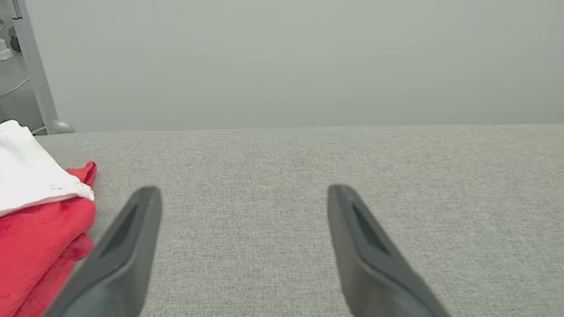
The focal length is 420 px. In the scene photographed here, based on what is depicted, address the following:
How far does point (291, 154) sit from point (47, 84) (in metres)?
0.489

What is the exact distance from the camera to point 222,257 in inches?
11.29

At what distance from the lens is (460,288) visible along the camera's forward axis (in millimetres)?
277

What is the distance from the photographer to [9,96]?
4.422ft

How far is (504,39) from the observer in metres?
0.662

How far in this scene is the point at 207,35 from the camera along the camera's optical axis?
0.628 metres

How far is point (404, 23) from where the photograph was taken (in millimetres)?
638

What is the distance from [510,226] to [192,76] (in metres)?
0.492

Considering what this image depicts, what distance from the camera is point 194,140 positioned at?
0.437 meters

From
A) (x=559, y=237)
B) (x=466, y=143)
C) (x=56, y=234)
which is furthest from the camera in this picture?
(x=466, y=143)

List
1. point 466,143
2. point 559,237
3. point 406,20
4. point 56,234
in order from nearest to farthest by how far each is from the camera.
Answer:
point 56,234 < point 559,237 < point 466,143 < point 406,20

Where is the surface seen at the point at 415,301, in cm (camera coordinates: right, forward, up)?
(2.2, 7.3, -2.4)

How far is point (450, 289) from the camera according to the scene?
27.5 cm

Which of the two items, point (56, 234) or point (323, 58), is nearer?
point (56, 234)

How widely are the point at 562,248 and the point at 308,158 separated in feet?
0.664

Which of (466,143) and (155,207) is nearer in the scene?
(155,207)

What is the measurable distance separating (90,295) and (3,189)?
0.244 meters

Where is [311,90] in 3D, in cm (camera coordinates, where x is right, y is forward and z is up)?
(4.5, 69.0, 10.9)

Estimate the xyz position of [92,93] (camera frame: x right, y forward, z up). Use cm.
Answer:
(-31.8, 67.2, 11.1)

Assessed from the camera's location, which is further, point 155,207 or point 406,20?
point 406,20

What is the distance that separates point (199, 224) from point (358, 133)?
0.211 metres

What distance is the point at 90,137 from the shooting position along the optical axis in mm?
441
